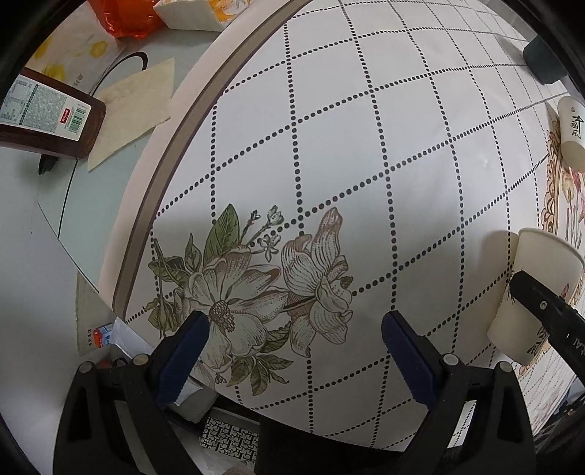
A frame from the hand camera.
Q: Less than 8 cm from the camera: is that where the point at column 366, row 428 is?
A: no
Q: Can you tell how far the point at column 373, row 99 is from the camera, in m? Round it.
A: 0.13 m, roughly.
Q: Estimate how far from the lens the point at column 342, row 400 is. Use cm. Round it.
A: Roughly 14 cm.
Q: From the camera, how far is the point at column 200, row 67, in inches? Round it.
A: Roughly 5 in.
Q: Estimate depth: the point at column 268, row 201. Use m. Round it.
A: Maybe 0.14 m.
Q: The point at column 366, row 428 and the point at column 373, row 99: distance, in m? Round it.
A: Roughly 0.27 m.
